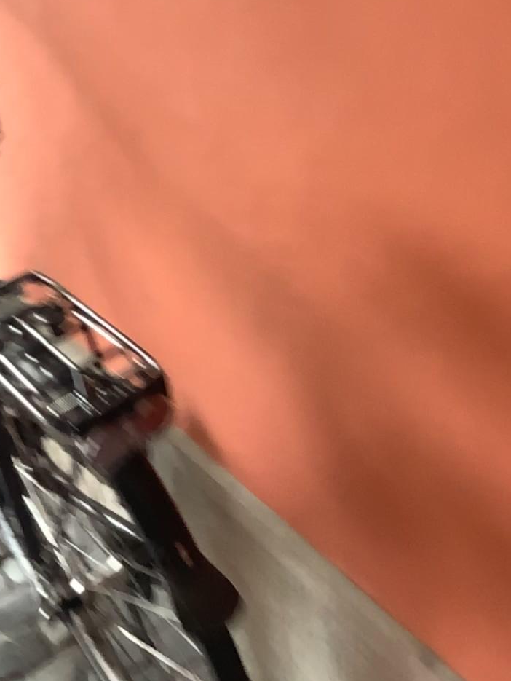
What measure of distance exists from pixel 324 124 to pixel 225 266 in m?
0.36

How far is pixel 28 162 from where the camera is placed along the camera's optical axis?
2.12m

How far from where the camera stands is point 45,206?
212cm

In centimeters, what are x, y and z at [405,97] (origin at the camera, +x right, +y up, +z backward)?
(16, 26, -123)

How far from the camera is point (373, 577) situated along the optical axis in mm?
1584

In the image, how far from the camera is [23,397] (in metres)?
1.50

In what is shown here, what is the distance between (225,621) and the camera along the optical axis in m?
1.84

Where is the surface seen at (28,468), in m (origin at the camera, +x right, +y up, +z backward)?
(-0.31, -0.17, -1.68)

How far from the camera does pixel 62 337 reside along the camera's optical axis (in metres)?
1.52

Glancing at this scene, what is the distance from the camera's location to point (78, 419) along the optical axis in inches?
57.7

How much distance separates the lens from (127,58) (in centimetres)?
173

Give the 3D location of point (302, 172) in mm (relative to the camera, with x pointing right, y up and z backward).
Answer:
(57, 206, -1437)

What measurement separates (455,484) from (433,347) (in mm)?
166

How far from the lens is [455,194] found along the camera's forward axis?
1211mm
